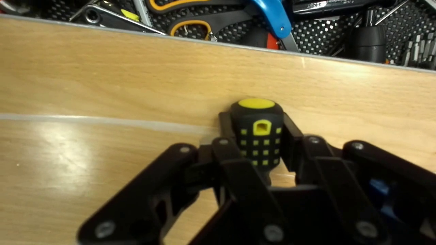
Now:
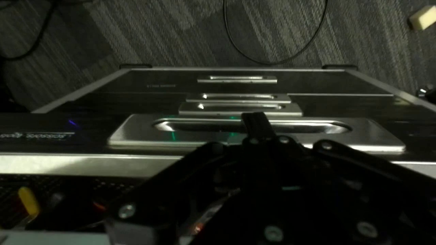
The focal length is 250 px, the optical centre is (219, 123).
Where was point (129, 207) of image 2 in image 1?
on the gripper
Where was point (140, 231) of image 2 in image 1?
on the gripper
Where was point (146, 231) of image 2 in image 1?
on the gripper
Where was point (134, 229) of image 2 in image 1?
on the gripper
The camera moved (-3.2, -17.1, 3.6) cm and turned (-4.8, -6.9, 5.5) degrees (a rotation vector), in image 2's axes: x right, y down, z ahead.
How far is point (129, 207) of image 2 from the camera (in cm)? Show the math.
In image 1: it moves with the camera, so can't triangulate
Depth by eye ≈ 8.4 cm
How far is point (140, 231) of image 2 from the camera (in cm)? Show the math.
In image 1: it moves with the camera, so can't triangulate
Depth by eye ≈ 7.6 cm
